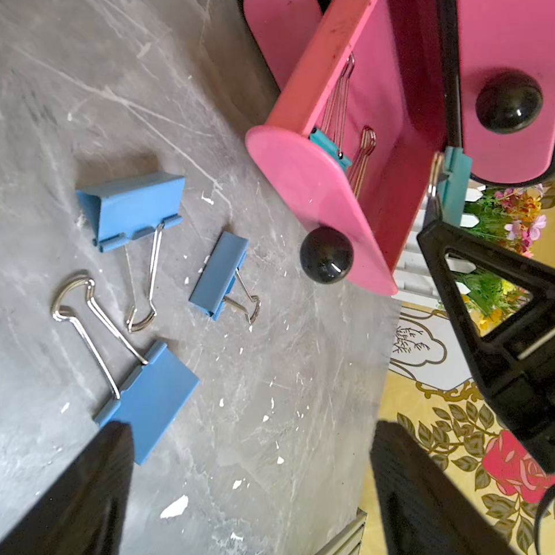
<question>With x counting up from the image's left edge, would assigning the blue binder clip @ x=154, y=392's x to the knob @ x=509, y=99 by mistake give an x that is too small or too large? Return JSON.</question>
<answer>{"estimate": "too small"}</answer>
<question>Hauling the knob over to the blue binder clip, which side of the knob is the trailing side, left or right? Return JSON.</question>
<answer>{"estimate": "right"}</answer>
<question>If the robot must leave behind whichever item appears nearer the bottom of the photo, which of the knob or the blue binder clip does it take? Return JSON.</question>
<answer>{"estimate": "the knob"}</answer>
